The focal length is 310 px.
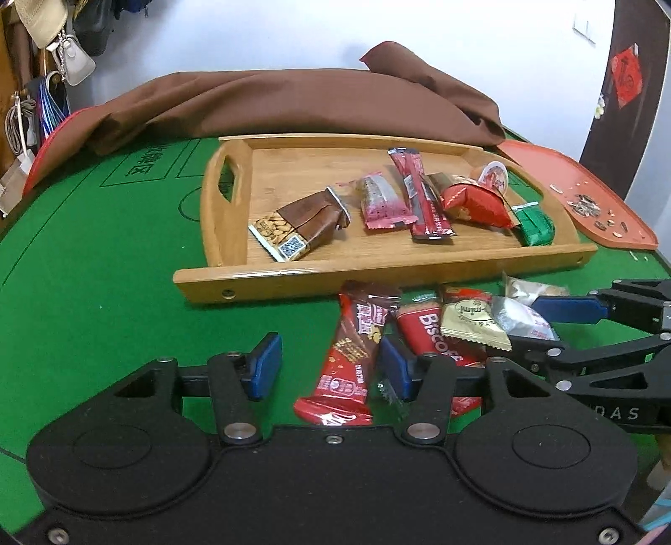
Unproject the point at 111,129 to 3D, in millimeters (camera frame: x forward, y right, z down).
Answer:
(333, -319, -193)

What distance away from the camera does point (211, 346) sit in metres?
0.166

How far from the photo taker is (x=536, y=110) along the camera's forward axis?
0.971 metres

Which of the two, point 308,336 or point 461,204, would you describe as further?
point 461,204

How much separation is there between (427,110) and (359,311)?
0.467 metres

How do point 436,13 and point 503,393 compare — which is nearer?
point 503,393

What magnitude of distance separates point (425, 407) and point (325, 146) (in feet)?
1.183

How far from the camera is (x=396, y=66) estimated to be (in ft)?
2.034

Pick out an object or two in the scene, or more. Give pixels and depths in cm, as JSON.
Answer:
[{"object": "long red-and-brown wrapped snack bar", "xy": [354, 356], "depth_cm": 15.2}, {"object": "green bench", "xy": [105, 293], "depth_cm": 18.3}, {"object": "wooden tray", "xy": [377, 268], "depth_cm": 18.9}]

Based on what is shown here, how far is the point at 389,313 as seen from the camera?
182 mm

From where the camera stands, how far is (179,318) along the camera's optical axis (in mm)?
177

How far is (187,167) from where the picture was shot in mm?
340

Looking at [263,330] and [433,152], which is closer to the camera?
[263,330]

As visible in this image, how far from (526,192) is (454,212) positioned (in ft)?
0.630

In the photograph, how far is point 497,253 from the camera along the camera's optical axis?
210mm

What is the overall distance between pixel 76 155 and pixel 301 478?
0.562 metres

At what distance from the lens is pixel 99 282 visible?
0.190 meters

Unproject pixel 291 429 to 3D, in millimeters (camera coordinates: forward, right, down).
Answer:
(62, -9, 37)
